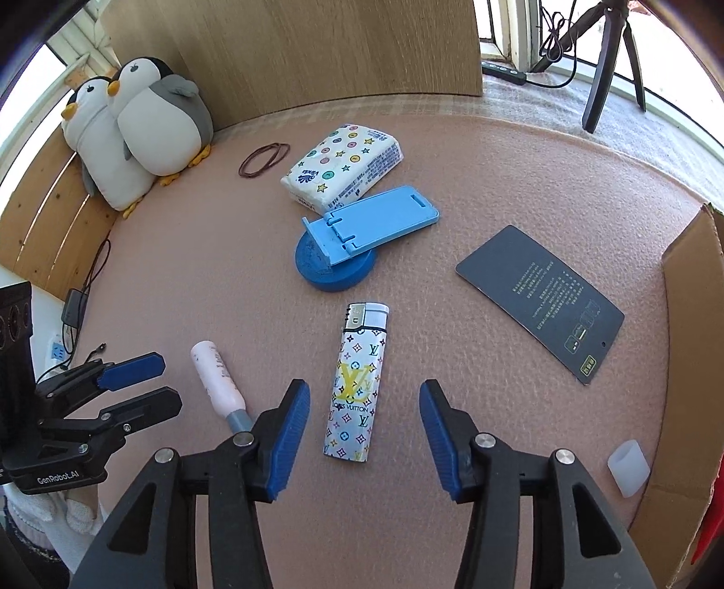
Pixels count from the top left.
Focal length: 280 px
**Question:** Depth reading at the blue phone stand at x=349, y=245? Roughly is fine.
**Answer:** 0.15m from the camera.

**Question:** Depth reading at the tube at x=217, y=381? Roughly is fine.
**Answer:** 0.15m from the camera.

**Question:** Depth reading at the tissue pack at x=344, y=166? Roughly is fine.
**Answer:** 0.16m from the camera.

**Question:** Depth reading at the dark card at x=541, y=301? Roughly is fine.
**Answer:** 0.13m from the camera.

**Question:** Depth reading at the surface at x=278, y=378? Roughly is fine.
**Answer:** 0.16m from the camera.

